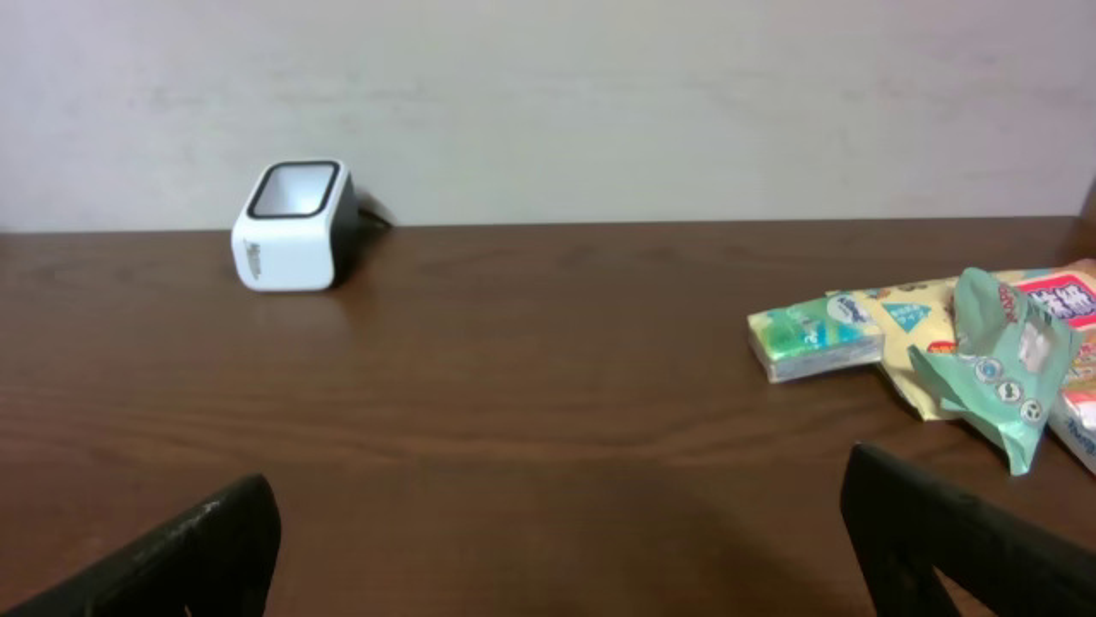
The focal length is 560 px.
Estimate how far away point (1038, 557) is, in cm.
6.0
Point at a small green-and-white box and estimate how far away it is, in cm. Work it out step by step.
Position in the image: (821, 335)
Edge pixels: (754, 348), (874, 323)
Size in pixels = sqrt((874 - 754)^2 + (348 - 323)^2) = 123 px
Actual size: about 7.9 cm
Depth = focal length * actual size / size in pixels = 560 * 7.9 / 123 = 36.0 cm
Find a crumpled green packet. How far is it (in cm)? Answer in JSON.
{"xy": [997, 367], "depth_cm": 31.8}
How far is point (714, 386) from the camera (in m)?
0.375
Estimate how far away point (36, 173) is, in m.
0.610
